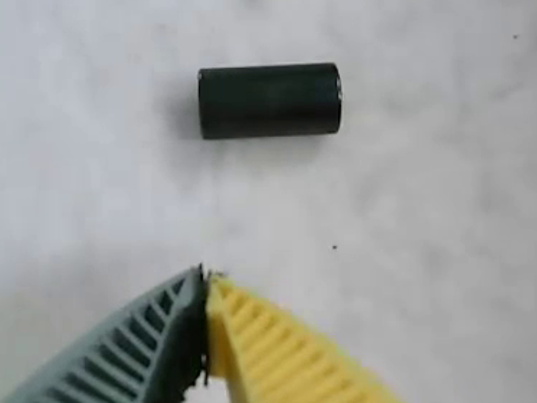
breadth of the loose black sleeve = 1.6 cm
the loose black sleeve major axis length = 3.4 cm
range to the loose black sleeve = 15.2 cm
